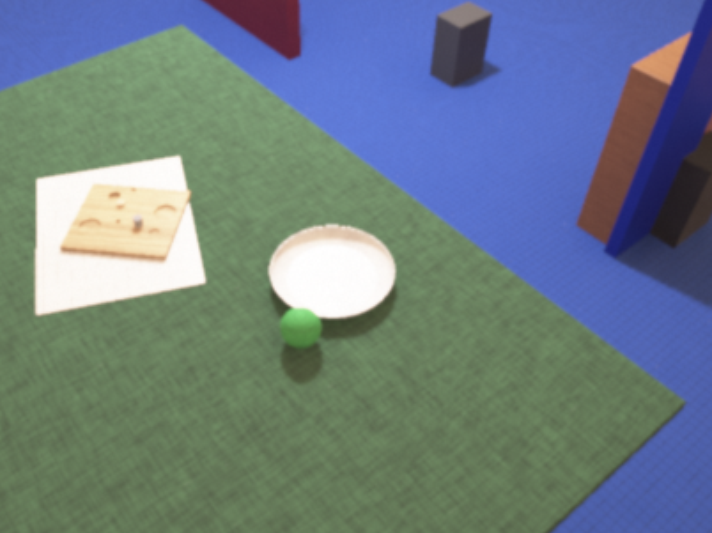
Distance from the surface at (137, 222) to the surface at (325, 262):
0.362 metres
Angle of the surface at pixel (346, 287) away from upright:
90°
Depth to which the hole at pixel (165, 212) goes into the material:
0.005 metres
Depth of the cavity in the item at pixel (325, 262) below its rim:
0.023 metres
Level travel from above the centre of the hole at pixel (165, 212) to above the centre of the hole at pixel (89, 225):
0.142 metres
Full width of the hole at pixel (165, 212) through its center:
0.043 metres
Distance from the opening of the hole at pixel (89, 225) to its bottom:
0.005 metres
